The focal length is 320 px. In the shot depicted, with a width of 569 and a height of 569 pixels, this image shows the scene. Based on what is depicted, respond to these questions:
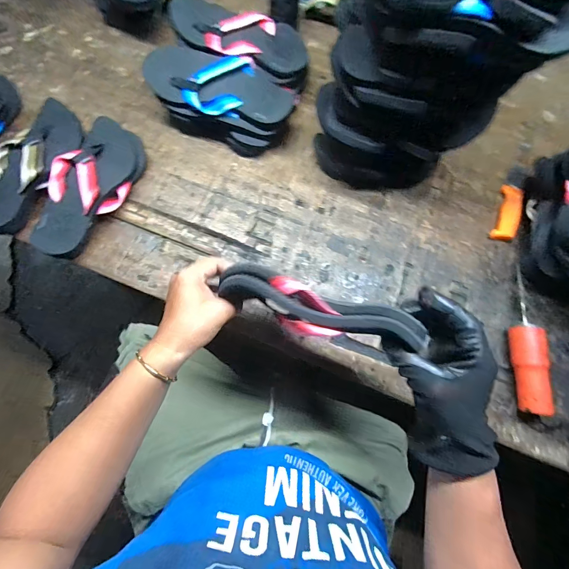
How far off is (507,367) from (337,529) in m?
0.38

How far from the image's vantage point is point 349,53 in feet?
1.34

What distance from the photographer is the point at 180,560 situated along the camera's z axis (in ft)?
0.77

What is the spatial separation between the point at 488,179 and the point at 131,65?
2.422 feet

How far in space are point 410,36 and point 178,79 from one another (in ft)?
1.21

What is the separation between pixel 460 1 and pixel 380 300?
14.67 inches

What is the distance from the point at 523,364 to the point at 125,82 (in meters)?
0.87

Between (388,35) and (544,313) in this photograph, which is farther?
(544,313)

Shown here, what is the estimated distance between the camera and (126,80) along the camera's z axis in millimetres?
628

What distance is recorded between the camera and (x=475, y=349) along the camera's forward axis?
0.963ft

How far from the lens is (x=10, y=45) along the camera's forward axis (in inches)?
24.69

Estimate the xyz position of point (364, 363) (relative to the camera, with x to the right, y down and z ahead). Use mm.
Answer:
(124, 123, 499)

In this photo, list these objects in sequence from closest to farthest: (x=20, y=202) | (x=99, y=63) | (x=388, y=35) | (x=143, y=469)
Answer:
(x=388, y=35) < (x=143, y=469) < (x=20, y=202) < (x=99, y=63)

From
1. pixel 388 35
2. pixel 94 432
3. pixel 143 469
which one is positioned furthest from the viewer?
pixel 143 469

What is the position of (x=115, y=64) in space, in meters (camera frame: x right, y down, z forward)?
(-0.343, -0.446, 0.633)

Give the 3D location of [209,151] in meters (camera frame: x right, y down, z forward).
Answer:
(-0.140, -0.247, 0.586)

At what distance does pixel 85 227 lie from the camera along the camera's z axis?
49.8cm

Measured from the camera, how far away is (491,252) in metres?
0.57

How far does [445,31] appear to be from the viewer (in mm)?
359

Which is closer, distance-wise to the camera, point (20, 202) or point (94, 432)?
point (94, 432)

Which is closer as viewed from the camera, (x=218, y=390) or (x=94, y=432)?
(x=94, y=432)

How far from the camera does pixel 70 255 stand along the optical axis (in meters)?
0.50

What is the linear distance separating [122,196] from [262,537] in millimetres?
514
